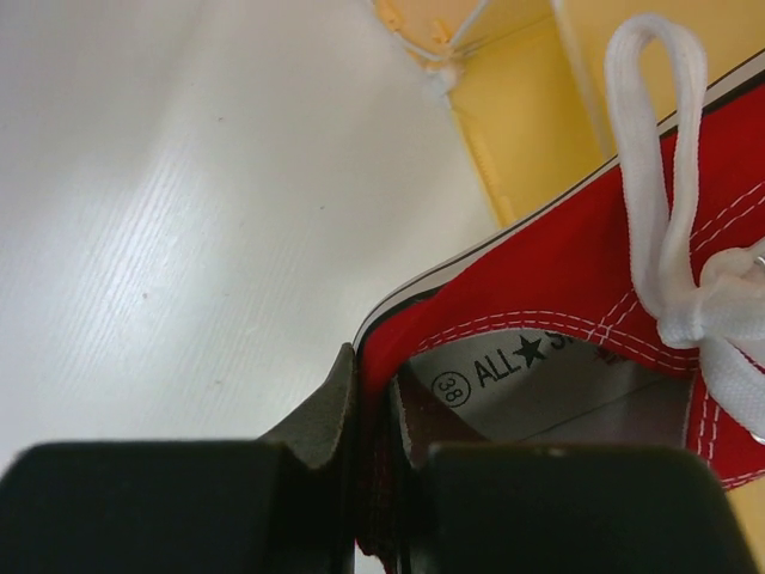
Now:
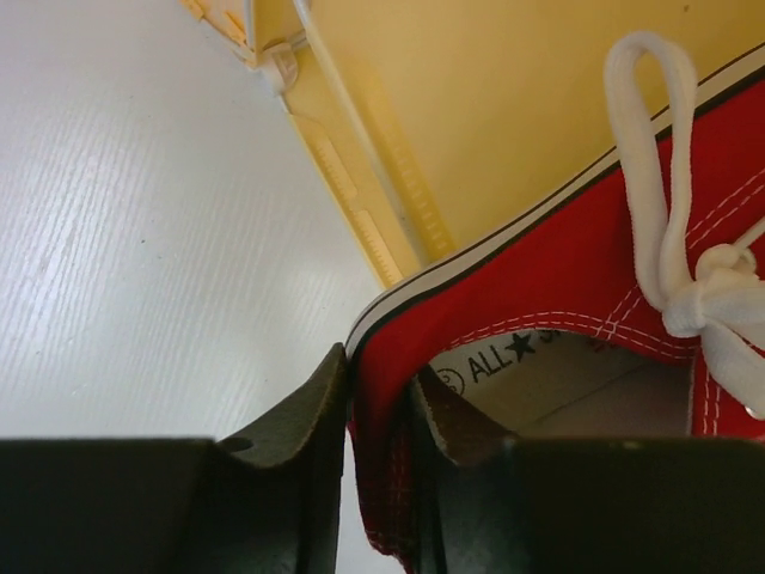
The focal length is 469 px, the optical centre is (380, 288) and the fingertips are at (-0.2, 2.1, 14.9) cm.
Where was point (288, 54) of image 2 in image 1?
[461, 60]
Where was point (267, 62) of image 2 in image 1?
[448, 64]
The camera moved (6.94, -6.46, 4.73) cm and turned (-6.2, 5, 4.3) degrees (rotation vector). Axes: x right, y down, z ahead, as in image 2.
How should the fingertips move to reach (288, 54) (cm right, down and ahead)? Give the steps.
Match in image 1: (461, 60)
Lens distortion: small
With the camera's turn undone = (461, 60) rotated by (6.2, -5, -4.3) degrees = (403, -8)
Parallax in x = 403 - 288 = 115 px
Pixels from centre = 403 - 380 = 23 px
Depth = (focal length × move right - pixels from centre × move ahead) / parallax = (469 × 6.94 - 23 × 4.73) / 115 = (3254.86 - 108.79) / 115 = 3146.07 / 115 = 27.4 cm
Right of the camera ≈ -5.4 cm
Down from the camera ≈ -13.9 cm
Offset = (right, down, depth) - fingertips = (-5.4, -13.9, 27.4) - (-0.2, 2.1, 14.9) = (-5.2, -16.0, 12.5) cm
Is that point where the fingertips would close? no
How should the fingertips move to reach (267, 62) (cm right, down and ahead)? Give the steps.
Match in image 1: (448, 64)
Lens distortion: small
With the camera's turn undone = (448, 64) rotated by (6.2, -5, -4.3) degrees = (390, -3)
Parallax in x = 390 - 267 = 123 px
Pixels from centre = 390 - 380 = 10 px
Depth = (focal length × move right - pixels from centre × move ahead) / parallax = (469 × 6.94 - 10 × 4.73) / 123 = (3254.86 - 47.3) / 123 = 3207.56 / 123 = 26.1 cm
Right of the camera = (x - centre x) × depth / focal length = (267 - 380) × 26.1 / 469 = -6.3 cm
Down from the camera = (y - centre y) × depth / focal length = (62 - 288) × 26.1 / 469 = -12.6 cm
Offset = (right, down, depth) - fingertips = (-6.3, -12.6, 26.1) - (-0.2, 2.1, 14.9) = (-6.1, -14.7, 11.2) cm
Is that point where the fingertips would close? no
